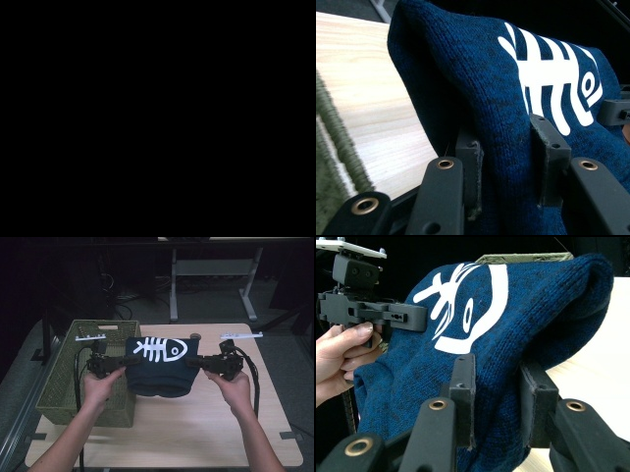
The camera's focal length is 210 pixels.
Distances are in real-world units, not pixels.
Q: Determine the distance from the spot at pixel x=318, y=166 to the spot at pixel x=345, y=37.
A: About 26.5 cm
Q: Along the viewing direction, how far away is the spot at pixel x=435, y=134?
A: About 10.0 cm
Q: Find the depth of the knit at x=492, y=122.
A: About 7.8 cm
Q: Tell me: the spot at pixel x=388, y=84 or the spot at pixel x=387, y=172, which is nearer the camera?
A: The spot at pixel x=387, y=172
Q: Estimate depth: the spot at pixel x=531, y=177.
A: About 8.2 cm
